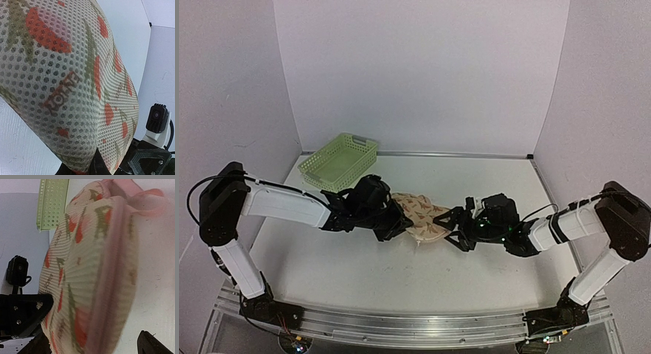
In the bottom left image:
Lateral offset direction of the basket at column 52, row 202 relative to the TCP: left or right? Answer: Left.
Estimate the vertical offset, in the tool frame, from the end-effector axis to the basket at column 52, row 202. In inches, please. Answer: 5.0 in up.
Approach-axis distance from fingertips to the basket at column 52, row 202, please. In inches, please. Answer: 15.9 in.
